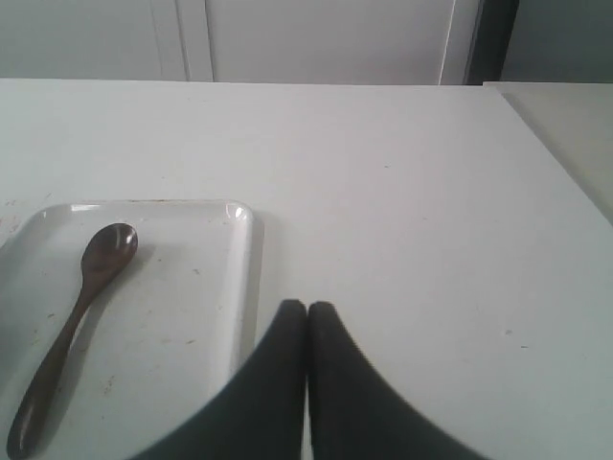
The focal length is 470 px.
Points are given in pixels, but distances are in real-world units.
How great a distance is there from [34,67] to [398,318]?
0.80 metres

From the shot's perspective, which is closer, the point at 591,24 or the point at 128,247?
the point at 128,247

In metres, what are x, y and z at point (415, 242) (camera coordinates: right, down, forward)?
(0.099, 0.032, 0.428)

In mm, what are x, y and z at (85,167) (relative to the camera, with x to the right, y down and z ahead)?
(-243, -45, 525)

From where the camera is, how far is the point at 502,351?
0.33 meters

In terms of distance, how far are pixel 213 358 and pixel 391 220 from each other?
0.22m

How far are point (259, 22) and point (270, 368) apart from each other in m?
0.80

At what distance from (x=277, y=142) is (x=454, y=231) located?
24.8 cm

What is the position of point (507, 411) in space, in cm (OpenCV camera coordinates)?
(12.3, 12.5, 29.2)

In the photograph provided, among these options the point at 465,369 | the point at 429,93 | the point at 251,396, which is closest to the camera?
the point at 251,396

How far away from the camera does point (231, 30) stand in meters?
0.80

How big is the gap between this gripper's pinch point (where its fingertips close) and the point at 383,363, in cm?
21.8

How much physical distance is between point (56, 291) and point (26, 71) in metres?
0.64

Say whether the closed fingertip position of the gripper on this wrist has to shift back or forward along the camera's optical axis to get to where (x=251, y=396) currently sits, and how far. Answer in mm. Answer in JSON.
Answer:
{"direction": "back", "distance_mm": 49}

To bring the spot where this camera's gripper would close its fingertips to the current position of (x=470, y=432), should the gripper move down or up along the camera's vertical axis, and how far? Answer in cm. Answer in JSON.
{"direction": "down", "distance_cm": 9.9}

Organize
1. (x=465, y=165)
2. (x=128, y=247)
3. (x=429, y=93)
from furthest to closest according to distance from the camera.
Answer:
(x=429, y=93), (x=465, y=165), (x=128, y=247)

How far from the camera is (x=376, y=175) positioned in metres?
0.52

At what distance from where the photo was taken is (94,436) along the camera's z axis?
0.27 meters

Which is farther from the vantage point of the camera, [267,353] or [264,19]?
[264,19]

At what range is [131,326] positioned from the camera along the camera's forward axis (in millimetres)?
339

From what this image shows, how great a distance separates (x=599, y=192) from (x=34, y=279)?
0.55 m

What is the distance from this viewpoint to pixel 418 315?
1.170 feet

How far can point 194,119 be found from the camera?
635mm

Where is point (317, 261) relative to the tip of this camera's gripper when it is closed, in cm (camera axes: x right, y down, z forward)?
(1.1, 1.4, 28.7)

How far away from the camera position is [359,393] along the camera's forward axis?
0.237 feet

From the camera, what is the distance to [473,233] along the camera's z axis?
0.44m

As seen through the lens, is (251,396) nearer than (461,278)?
Yes
